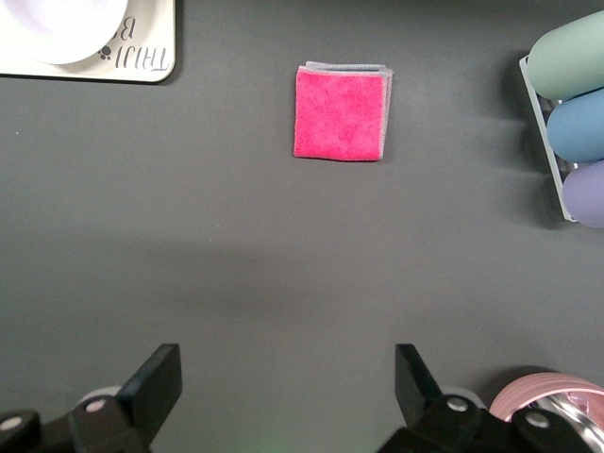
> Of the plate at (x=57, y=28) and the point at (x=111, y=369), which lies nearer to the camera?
the plate at (x=57, y=28)
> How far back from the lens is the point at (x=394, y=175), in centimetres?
50.2 centimetres
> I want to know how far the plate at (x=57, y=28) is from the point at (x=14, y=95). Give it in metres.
0.122 metres
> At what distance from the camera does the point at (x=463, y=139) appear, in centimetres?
48.3 centimetres
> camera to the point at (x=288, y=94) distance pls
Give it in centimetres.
49.7 centimetres
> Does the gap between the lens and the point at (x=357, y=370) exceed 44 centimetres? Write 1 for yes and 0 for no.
1
